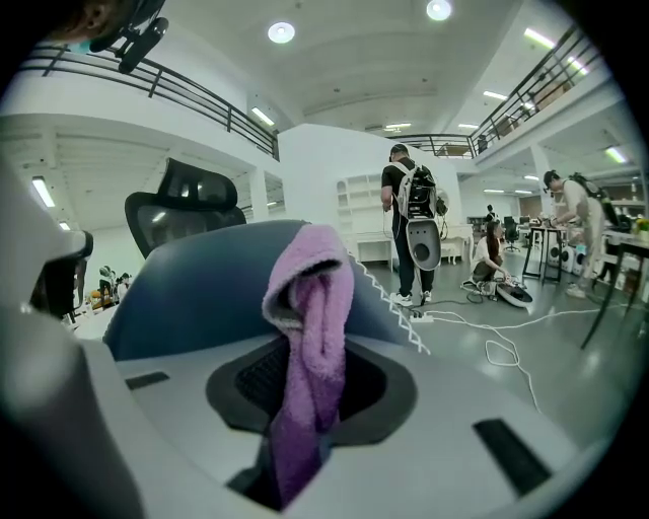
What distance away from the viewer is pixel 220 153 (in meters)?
1.734

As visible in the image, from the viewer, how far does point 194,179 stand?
0.388 m

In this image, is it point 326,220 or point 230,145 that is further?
point 326,220

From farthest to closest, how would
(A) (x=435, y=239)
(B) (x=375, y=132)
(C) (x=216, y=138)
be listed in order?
(B) (x=375, y=132) > (C) (x=216, y=138) > (A) (x=435, y=239)

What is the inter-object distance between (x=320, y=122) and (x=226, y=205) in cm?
664.8

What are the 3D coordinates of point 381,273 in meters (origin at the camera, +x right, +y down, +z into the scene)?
(1.015, 0.234, 2.291)

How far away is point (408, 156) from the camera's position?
117.6 centimetres

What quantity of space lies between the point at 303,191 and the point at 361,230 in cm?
142.6

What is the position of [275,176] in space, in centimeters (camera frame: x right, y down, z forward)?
(-89.7, -174.4, 297.9)

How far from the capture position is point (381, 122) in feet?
14.878

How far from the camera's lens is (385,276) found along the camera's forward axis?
214.0 centimetres

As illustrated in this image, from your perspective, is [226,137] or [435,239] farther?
[226,137]

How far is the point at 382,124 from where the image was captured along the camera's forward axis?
15.196 ft

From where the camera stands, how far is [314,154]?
277.0 cm

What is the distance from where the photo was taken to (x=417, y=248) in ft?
3.593

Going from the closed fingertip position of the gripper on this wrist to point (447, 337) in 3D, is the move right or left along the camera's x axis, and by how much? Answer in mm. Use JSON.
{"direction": "right", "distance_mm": 838}

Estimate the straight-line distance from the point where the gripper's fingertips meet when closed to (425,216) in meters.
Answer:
1.345

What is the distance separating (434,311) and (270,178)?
3.570 meters

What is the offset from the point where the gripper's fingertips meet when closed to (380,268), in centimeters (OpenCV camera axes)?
(113.2, 12.0, 248.0)

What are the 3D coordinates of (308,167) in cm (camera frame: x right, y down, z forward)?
(-17.5, -186.0, 285.9)

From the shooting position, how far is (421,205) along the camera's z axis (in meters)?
1.042

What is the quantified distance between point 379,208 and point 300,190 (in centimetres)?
162.0

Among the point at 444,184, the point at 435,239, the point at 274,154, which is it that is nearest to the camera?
the point at 435,239

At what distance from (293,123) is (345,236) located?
422.9 cm

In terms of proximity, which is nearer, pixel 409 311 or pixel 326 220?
pixel 409 311

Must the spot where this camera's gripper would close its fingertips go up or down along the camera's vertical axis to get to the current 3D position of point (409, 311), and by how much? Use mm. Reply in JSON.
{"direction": "down", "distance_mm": 401}

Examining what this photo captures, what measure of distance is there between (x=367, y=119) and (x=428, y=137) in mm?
2598
